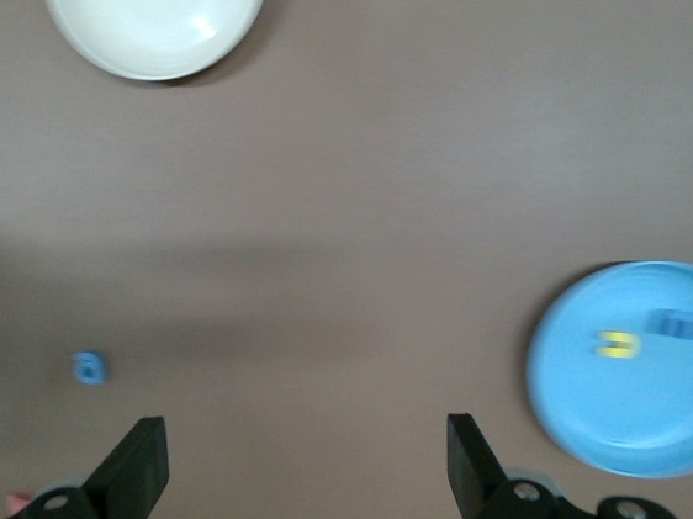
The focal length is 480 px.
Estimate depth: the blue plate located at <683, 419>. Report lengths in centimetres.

44.4 cm

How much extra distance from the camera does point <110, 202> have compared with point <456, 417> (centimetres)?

31.6 cm

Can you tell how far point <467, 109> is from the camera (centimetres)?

42.9 cm

